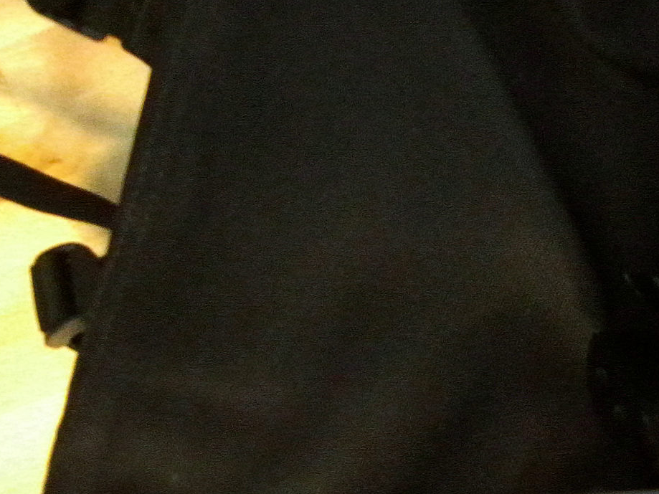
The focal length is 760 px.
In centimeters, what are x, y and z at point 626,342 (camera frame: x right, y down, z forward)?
(5.7, 1.8, 14.1)

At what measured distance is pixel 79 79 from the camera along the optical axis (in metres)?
0.322

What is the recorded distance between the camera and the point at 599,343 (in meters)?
0.144

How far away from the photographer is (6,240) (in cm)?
33.4

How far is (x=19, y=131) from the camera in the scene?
0.326 metres

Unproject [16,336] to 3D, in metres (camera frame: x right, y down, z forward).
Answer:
(-0.137, 0.040, 0.340)

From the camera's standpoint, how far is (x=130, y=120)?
0.323 m

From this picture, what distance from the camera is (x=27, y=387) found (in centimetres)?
34.3

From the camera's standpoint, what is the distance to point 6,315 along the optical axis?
13.32 inches

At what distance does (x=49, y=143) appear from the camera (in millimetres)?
326

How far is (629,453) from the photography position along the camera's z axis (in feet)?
0.389

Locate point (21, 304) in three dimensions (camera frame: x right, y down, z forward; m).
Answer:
(-0.133, 0.025, 0.337)
